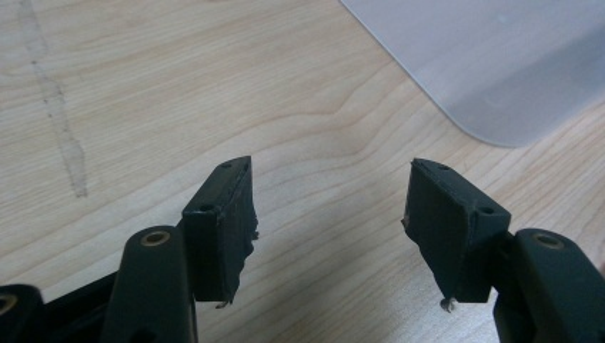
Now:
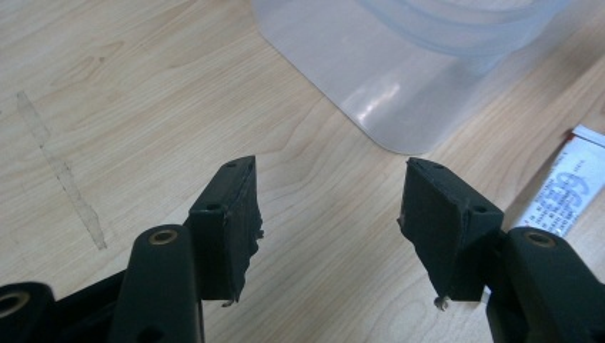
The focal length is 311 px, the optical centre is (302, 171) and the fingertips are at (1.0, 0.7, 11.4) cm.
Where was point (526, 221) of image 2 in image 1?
out of view
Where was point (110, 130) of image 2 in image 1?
[122, 58]
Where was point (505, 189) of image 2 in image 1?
out of view
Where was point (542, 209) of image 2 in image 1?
out of view
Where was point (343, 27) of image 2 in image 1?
out of view
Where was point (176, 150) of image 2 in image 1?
[199, 93]
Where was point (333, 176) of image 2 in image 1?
[397, 156]
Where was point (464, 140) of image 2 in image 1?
[573, 140]
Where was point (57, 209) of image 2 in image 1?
[35, 138]
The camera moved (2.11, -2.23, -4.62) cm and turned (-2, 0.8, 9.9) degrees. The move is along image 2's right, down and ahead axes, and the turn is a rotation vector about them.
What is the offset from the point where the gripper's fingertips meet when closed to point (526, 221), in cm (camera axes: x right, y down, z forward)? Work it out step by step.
In image 1: out of view, so can't triangulate
Depth by eye ≈ 15.9 cm
Right of the camera ≈ 11.6 cm
Down from the camera ≈ 2.6 cm
From the fingertips = (right, down, depth) - fingertips = (11.6, 2.6, 15.9) - (1.0, 0.7, 11.4) = (10.6, 1.9, 4.5) cm
Would closing now pinch that exact spot? no
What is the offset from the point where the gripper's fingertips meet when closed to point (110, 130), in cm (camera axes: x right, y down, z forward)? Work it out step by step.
In image 1: (122, 58)
Lens distortion: small
With the camera's turn undone = (122, 58) rotated by (2, -0.8, -9.9) degrees = (96, 78)
Parallax in y = 78 - 130 = -52 px
Pixels from centre = 78 - 171 = -93 px
Depth = (focal length · move down - pixels from centre · move ahead) / parallax = (311 · (-2.23) - (-93) · (-4.62)) / (-52) = (-693.53 - 429.66) / (-52) = -1123.19 / (-52) = 21.6 cm
Right of the camera = (x - centre x) · depth / focal length = (110 - 302) · 21.6 / 311 = -13.3 cm
Down from the camera = (y - centre y) · depth / focal length = (130 - 171) · 21.6 / 311 = -2.8 cm
From the fingertips = (right, down, depth) - fingertips = (-13.3, -2.8, 21.6) - (1.0, 0.7, 11.4) = (-14.3, -3.5, 10.2) cm
Would closing now pinch that exact spot? no
